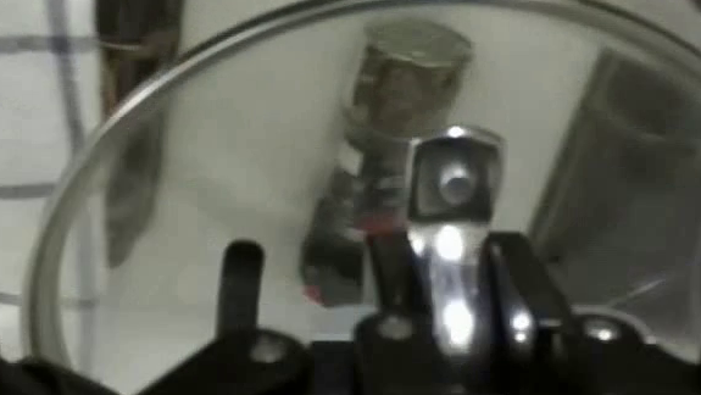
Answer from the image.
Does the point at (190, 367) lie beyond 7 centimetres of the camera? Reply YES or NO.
YES
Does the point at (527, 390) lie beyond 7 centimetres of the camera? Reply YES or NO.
YES
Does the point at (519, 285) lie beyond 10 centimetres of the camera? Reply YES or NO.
YES
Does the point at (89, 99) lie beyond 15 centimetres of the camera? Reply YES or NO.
YES
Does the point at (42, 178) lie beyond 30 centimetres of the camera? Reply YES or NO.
NO
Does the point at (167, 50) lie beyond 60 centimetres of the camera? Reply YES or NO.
NO
